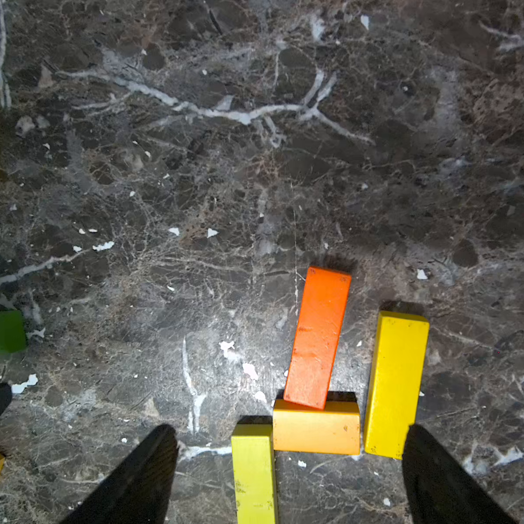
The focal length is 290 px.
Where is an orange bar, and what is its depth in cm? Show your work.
Location: (318, 338)
Edges: (303, 405), (330, 270)
Span in pixels = sqrt((330 - 303)^2 + (405 - 270)^2) = 138 px
Physical span ≈ 8.9 cm
Depth = focal length * physical span / span in pixels = 290 * 8.9 / 138 = 18.7 cm
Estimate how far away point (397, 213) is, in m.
0.198
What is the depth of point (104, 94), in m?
0.213
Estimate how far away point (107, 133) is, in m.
0.215
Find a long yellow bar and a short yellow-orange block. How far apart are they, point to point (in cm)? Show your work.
Long yellow bar: at (254, 476), depth ≈ 21.2 cm
Short yellow-orange block: at (316, 431), depth ≈ 20.3 cm
Offset in the image plane ≈ 5.6 cm
Depth offset = 21.2 - 20.3 = 0.9 cm
Distance = sqrt(offset in the image plane^2 + depth offset^2) = sqrt(5.6^2 + 0.9^2) = 5.7 cm
